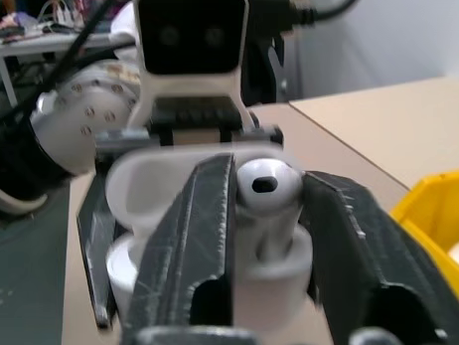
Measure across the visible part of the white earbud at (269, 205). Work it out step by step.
Physical span ≈ 2.8 cm
Endpoints: (268, 261), (270, 159)
Span in pixels = √((270 - 268)² + (261 - 159)²) = 102 px
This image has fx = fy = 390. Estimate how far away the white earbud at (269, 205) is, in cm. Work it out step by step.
Depth = focal length · physical span / span in pixels = 390 · 2.8 / 102 = 10.7 cm
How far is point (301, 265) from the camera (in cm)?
10.9
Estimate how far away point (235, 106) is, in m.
0.159
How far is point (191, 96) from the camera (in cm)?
16.2
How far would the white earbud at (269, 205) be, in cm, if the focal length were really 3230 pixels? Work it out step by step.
Depth = focal length · physical span / span in pixels = 3230 · 2.8 / 102 = 88.7 cm
